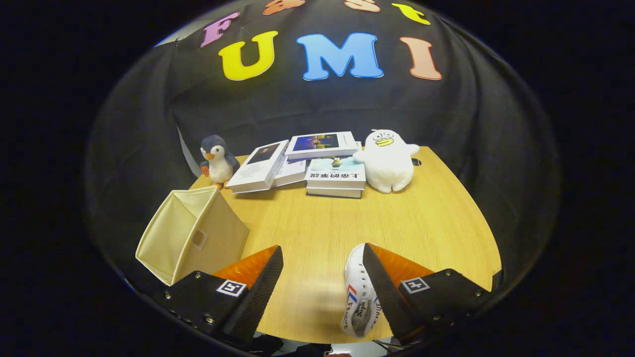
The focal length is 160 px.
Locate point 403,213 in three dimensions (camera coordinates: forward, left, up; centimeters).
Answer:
(38.4, -21.4, -8.6)

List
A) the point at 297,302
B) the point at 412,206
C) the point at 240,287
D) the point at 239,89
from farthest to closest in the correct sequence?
the point at 239,89 > the point at 412,206 > the point at 297,302 > the point at 240,287

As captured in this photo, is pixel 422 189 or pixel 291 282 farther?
pixel 422 189

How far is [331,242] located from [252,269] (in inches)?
11.16

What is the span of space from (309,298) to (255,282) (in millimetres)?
258

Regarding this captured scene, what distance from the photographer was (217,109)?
0.675 meters

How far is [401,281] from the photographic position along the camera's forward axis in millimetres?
72

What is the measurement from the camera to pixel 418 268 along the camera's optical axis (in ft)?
0.274

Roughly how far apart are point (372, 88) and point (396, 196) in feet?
1.813

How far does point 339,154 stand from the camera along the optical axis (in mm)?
522

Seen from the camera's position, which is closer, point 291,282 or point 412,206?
point 291,282

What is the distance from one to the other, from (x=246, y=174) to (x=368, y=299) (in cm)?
49.9

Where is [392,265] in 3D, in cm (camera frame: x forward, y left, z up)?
(9.5, -5.0, -6.6)

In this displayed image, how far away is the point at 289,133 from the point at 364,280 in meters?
0.777

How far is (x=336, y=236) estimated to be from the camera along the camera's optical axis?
365 mm

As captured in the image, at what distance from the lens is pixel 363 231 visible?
1.194 ft

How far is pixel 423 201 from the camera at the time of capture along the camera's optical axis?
0.404 m

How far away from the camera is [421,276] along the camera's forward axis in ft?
0.239

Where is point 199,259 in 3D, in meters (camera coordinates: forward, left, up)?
(0.191, 0.211, -0.146)

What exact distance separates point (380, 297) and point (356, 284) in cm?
15.5

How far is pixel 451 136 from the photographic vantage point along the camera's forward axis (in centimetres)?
61.2

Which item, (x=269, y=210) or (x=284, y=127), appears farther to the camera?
(x=284, y=127)

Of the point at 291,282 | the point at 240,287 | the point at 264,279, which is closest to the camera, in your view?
the point at 240,287
